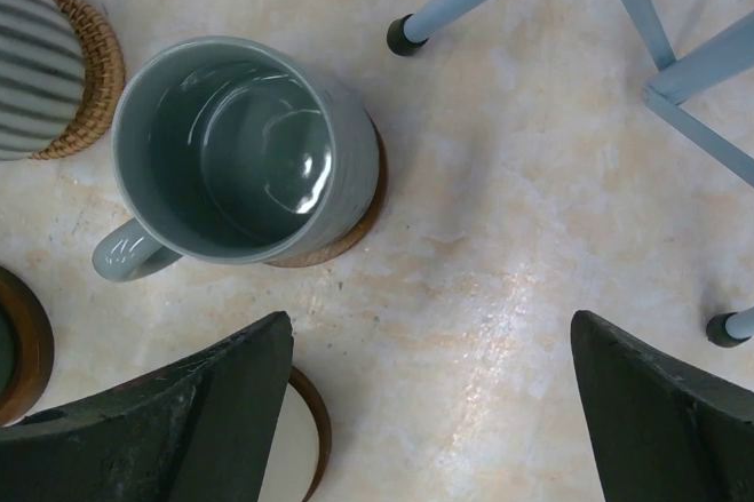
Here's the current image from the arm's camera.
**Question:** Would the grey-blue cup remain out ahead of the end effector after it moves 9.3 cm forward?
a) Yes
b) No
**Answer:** a)

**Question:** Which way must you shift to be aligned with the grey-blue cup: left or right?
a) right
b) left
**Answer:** b)

